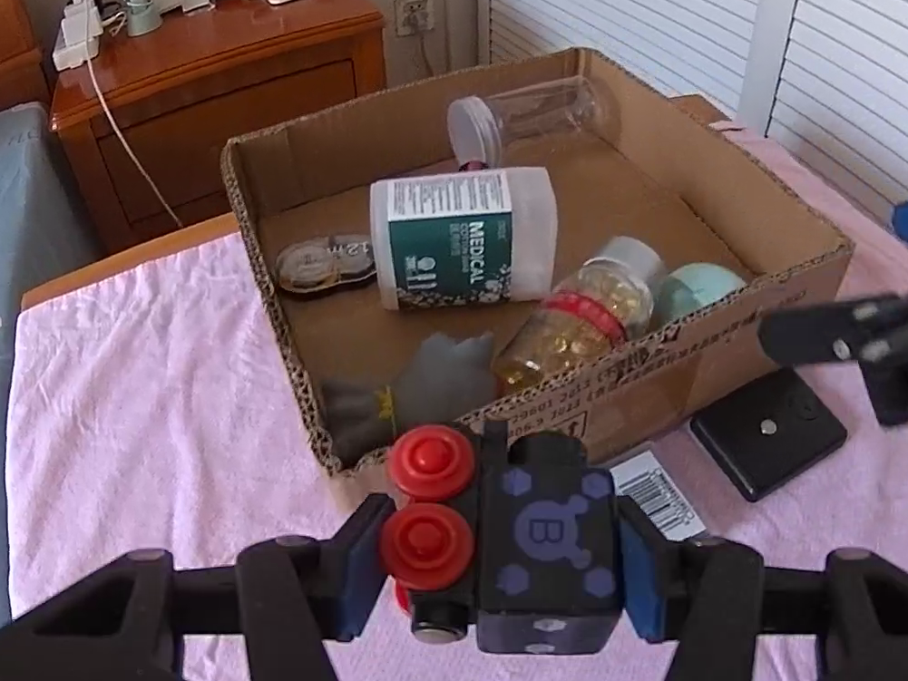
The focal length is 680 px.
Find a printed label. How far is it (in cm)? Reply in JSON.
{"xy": [452, 232], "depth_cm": 29.3}
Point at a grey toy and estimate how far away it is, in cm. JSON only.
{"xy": [446, 380], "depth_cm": 26.2}
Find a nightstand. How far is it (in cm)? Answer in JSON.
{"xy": [209, 77], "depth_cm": 77.8}
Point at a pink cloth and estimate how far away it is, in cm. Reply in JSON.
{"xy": [154, 425], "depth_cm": 31.3}
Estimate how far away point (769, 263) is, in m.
0.344
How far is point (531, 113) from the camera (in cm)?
41.6
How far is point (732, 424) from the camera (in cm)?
30.2
